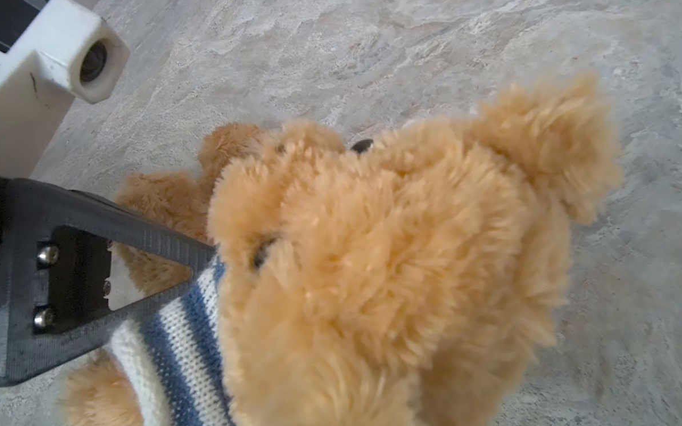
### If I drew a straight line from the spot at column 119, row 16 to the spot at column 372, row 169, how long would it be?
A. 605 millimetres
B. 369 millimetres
A. 605 millimetres

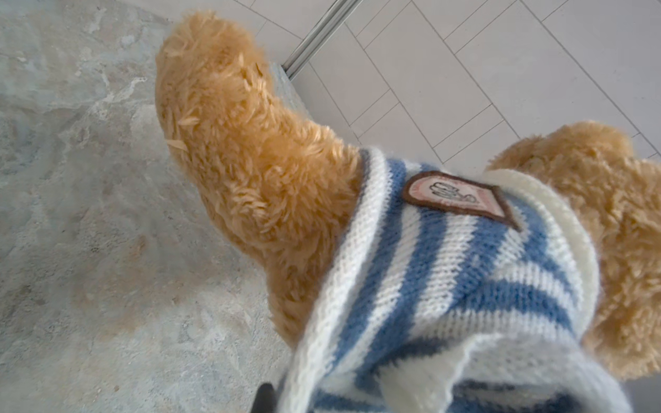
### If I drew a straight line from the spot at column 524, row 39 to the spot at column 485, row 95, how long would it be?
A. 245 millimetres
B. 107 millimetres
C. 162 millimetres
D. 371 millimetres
B. 107 millimetres

